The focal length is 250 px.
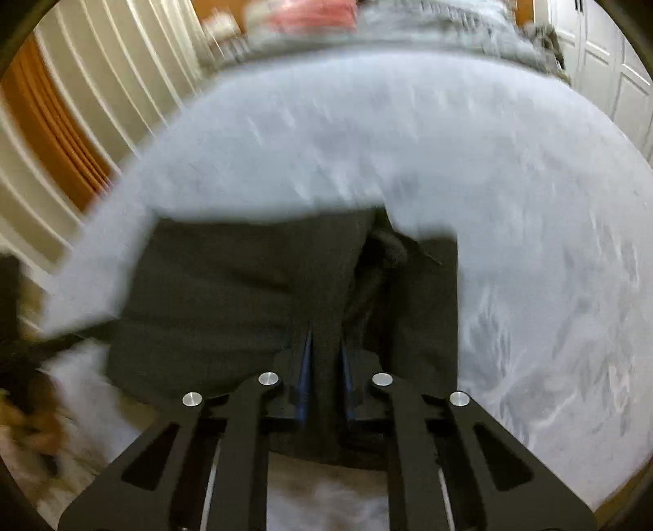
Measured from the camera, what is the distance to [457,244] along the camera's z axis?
0.18 metres

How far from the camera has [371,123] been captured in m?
0.32

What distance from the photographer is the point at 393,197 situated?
22.9 cm

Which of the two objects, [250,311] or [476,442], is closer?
[476,442]

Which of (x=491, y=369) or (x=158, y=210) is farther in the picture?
(x=158, y=210)

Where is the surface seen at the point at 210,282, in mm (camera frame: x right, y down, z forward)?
(-109, 16, 222)

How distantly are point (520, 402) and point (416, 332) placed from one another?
0.10 m

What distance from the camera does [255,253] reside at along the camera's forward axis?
224mm

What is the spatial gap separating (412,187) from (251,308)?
7.42 inches

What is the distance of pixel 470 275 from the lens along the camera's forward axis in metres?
0.17

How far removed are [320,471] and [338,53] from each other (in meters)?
1.10

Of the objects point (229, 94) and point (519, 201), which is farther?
point (229, 94)

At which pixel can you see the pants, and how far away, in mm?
(228, 294), 209 mm

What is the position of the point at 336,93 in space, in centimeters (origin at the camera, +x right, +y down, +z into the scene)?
(2.3, -34.2, 41.6)

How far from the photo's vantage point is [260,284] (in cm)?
20.6

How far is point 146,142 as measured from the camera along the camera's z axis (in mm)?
575

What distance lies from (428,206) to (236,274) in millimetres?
186

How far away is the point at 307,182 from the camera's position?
0.27 meters
